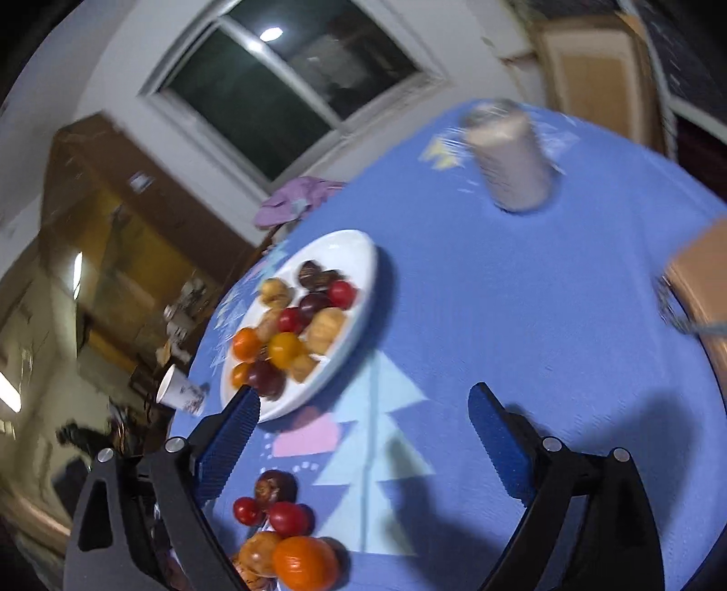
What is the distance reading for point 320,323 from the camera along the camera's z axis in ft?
0.773

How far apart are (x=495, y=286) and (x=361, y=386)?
13.2 cm

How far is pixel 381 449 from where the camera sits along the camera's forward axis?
0.175 metres

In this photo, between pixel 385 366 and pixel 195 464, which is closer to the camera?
pixel 195 464

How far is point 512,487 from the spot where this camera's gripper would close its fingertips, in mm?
80

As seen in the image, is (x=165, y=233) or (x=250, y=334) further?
(x=165, y=233)

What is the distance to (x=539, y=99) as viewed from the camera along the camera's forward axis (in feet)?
2.886

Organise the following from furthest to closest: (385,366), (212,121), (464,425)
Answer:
(212,121), (385,366), (464,425)

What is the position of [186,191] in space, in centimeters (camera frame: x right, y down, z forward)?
(-98.5, -65.3, 120.8)

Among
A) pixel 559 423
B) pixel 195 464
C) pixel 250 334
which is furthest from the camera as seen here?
pixel 250 334

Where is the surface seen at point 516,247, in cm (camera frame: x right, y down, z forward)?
(12.1, -5.0, 19.8)

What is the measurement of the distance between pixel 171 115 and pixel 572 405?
180.8 centimetres

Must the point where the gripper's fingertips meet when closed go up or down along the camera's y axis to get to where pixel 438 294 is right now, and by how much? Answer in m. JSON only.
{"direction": "up", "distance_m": 0.049}

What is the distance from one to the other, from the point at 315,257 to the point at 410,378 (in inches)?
9.46

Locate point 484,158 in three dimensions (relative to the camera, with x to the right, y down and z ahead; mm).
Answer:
(91, -116, 179)

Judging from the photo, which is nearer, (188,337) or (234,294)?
(234,294)

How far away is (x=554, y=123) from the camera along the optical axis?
0.231 m

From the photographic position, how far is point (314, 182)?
104.6 centimetres

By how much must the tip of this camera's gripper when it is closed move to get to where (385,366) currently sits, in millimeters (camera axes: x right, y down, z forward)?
(14, 8, 89)

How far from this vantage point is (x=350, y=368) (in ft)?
0.797

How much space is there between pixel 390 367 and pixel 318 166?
4.337ft

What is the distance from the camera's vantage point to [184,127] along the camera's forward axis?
3.379 ft

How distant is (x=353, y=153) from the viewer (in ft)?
3.934

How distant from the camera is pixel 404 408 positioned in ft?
0.604

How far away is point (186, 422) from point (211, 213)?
128.1cm

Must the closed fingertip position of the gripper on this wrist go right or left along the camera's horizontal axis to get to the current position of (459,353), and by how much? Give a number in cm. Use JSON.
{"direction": "right", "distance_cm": 6.3}

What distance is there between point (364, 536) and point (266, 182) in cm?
165.1
